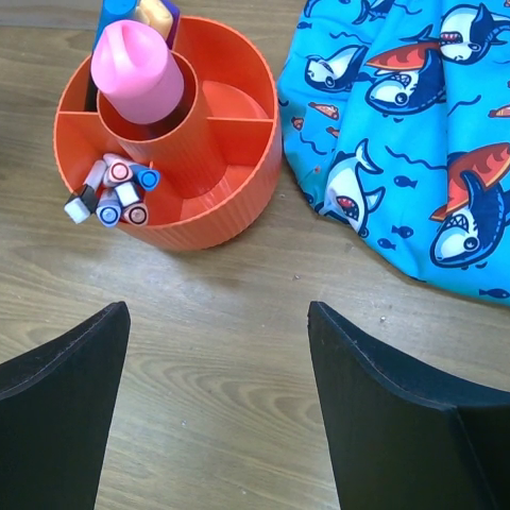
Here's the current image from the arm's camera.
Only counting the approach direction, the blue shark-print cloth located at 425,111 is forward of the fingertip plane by 19cm.
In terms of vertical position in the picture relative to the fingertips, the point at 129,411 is further down.
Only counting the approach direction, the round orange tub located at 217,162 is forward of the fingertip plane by 16cm.
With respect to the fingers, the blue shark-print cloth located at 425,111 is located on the right.
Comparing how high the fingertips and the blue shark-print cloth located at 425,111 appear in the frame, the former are lower.
